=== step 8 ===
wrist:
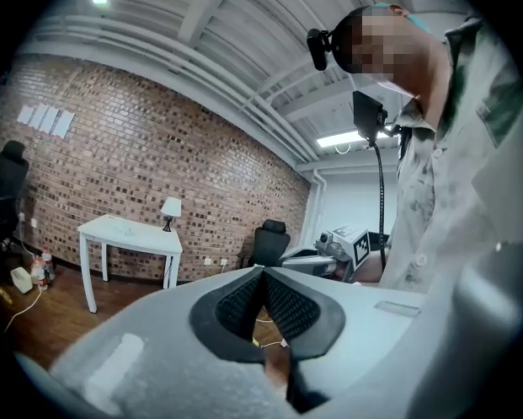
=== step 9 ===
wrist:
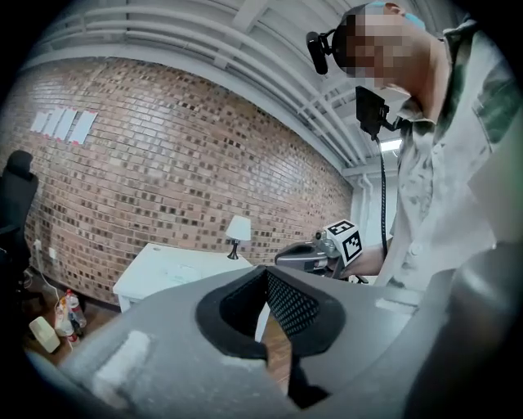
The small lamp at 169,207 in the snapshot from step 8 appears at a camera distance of 1.10 meters.
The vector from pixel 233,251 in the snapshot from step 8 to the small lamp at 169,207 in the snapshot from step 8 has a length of 1.11 meters.
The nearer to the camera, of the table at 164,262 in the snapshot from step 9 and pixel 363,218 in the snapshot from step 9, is the table at 164,262 in the snapshot from step 9.
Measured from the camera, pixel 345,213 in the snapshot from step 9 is 2.46 meters away.
